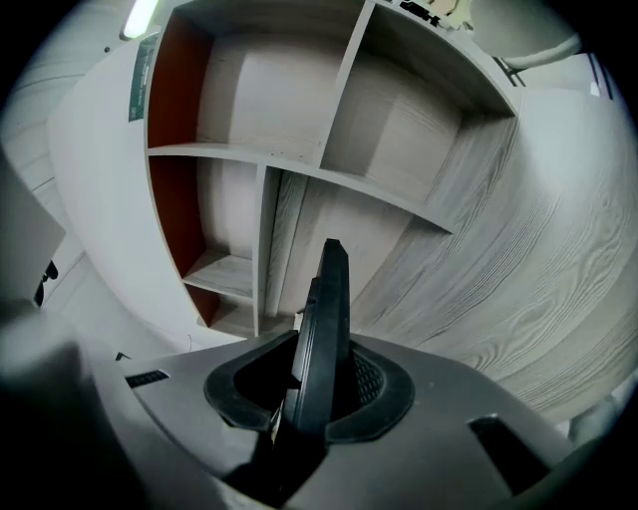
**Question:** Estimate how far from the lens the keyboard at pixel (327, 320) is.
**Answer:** 8.6 cm.

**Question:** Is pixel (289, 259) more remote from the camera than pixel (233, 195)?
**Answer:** Yep.

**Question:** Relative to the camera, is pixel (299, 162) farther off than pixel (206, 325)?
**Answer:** Nope.

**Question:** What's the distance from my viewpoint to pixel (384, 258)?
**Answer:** 44.5 cm.

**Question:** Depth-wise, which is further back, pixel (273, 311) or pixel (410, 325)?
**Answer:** Pixel (273, 311).

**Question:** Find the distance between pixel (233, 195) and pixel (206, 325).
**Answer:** 52.7 cm.

